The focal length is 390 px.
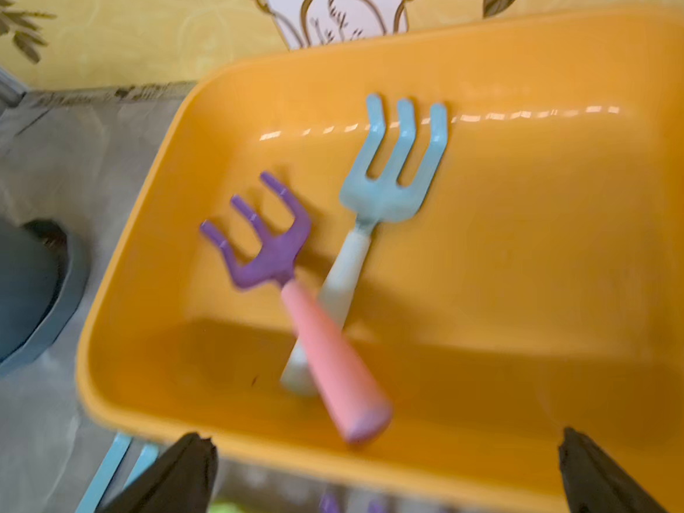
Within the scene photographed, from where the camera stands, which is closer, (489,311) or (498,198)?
(489,311)

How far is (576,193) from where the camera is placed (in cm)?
24.6

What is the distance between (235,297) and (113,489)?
137 mm

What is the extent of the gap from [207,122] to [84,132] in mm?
237

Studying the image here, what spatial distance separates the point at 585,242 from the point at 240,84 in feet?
0.880

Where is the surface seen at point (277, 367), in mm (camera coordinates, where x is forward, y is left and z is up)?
(273, 42, -69)

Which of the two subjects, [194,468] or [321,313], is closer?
[194,468]

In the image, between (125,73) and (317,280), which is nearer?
(317,280)

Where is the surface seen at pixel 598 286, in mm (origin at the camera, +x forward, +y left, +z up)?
(222, -151, -16)

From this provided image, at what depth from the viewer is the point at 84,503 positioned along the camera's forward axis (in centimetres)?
28.3

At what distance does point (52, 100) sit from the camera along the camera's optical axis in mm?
519

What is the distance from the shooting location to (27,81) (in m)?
0.547

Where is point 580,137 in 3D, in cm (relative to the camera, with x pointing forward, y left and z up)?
(25.8, -16.7, 7.8)

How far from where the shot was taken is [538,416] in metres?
0.210

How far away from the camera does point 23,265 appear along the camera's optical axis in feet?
1.120

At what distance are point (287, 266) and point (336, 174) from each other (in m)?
0.085

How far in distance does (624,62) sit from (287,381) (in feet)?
0.923

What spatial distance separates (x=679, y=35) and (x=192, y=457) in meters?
0.293

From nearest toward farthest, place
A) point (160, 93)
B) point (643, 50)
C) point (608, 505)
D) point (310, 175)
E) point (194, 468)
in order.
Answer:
1. point (608, 505)
2. point (194, 468)
3. point (643, 50)
4. point (310, 175)
5. point (160, 93)

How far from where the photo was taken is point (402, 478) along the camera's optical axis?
0.162 m

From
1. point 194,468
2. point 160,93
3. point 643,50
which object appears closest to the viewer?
point 194,468

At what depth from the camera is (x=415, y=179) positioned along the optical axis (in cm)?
28.0

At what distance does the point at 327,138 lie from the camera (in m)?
0.331
